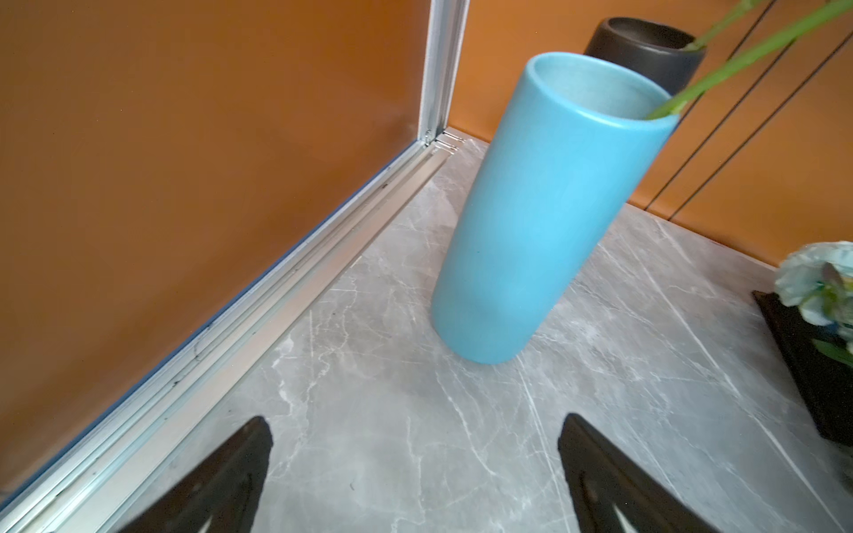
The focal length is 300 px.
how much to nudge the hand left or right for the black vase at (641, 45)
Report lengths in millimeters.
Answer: 145 mm right
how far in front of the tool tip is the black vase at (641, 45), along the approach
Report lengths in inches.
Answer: 6.7 in
